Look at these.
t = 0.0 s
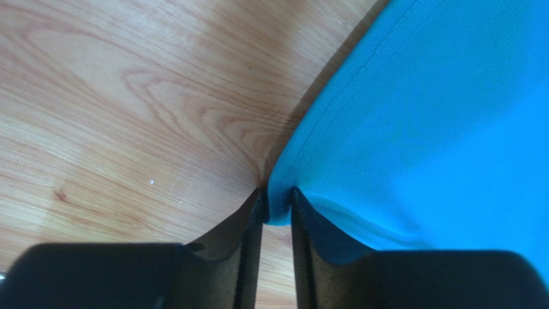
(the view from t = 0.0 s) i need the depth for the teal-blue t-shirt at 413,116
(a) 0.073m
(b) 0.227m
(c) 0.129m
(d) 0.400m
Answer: c
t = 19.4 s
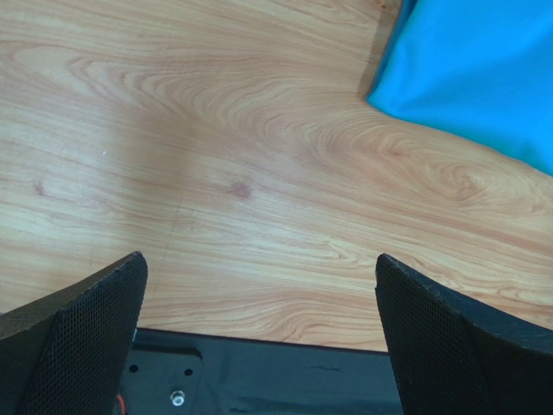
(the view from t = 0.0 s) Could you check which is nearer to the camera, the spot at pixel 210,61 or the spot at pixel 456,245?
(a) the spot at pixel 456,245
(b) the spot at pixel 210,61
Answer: b
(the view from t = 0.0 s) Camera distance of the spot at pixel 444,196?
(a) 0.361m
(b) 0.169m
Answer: b
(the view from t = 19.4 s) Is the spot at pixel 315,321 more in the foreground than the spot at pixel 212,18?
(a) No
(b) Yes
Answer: a
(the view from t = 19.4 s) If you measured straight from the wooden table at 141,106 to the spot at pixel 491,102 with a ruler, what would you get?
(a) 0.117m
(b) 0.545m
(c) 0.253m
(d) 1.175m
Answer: c
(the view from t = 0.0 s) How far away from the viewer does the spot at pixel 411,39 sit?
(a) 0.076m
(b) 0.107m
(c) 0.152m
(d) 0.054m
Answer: b
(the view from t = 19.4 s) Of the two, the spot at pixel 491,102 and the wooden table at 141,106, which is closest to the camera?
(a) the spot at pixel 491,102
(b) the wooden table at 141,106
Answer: b
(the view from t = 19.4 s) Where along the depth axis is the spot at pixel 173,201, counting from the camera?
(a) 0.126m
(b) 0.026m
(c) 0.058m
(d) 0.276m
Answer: d
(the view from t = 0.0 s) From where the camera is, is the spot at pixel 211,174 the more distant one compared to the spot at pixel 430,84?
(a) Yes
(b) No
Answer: a
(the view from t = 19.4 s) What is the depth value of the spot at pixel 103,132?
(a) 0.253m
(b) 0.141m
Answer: a
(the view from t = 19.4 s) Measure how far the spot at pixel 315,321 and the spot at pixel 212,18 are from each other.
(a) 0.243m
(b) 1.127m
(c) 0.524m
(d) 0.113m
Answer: a
